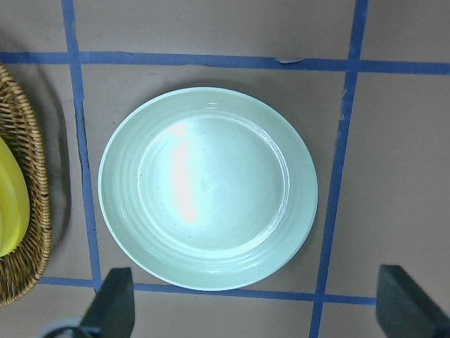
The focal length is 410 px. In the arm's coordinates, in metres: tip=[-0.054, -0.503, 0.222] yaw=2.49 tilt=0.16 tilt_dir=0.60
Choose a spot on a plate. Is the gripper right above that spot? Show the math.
Plate: at (208, 188)
Spot straight below the gripper: (255, 136)
Error right in the picture: about -0.044 m
Error up in the picture: about -0.050 m
Picture right, in the arm's axes = (cos(yaw), sin(yaw)) = (cos(2.49), sin(2.49)) = (-0.795, 0.606)
Picture up, in the arm's axes = (-sin(yaw), cos(yaw)) = (-0.606, -0.795)
Move = error right * picture right + error up * picture up = -0.044 * (-0.795, 0.606) + (-0.050) * (-0.606, -0.795) = (0.065, 0.013) m
New position = tip + move = (-0.054, -0.503) + (0.065, 0.013) = (0.011, -0.490) m
Distance to move = sqrt(0.065^2 + 0.013^2) = 0.066 m
Lined up (within 0.02 m)? 0.066 >= 0.02, so no
